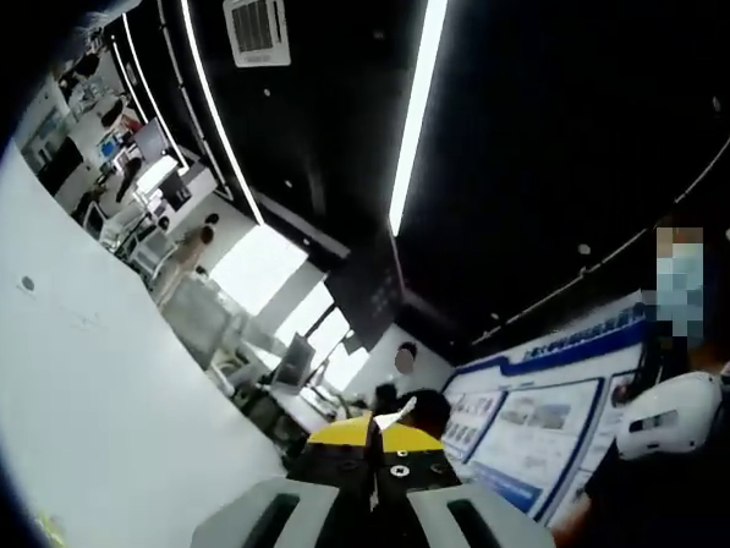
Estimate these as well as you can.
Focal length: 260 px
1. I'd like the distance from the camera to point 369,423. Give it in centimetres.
Approximately 9.1 cm
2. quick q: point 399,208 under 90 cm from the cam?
No
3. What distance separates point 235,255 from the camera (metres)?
Approximately 5.048 m
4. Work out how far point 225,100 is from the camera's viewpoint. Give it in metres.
Approximately 2.811 m
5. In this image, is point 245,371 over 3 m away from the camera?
No
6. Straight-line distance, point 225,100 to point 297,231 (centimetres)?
Approximately 286.3 cm
